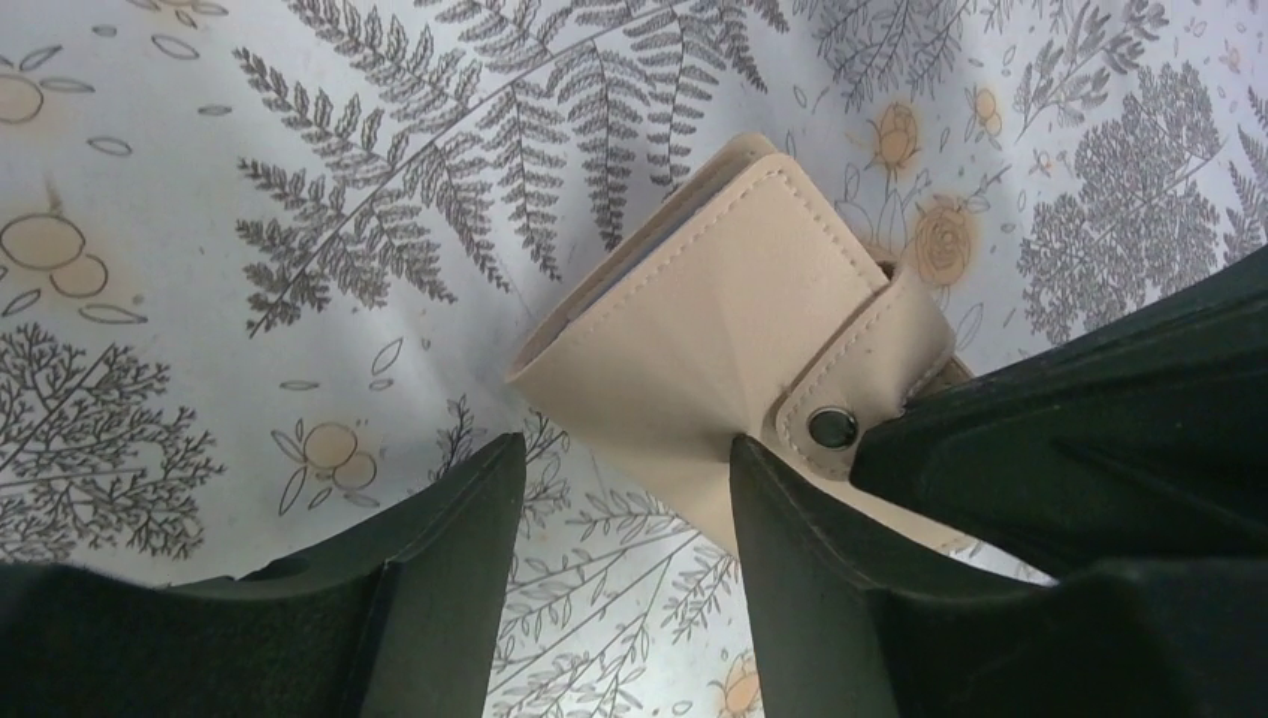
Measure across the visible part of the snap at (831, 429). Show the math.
Physical size ~ 1.0 cm
Endpoints: (808, 429), (857, 429)
Size in pixels = 857 - 808 = 49 px
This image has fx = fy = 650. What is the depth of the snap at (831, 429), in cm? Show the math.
Distance from the camera = focal length * physical size / size in pixels = 650 * 1.0 / 49 = 13.3 cm
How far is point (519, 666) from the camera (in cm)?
15.5
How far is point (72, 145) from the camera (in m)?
0.112
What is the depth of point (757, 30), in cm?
17.4
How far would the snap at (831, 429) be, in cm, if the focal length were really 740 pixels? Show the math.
Distance from the camera = focal length * physical size / size in pixels = 740 * 1.0 / 49 = 15.1 cm
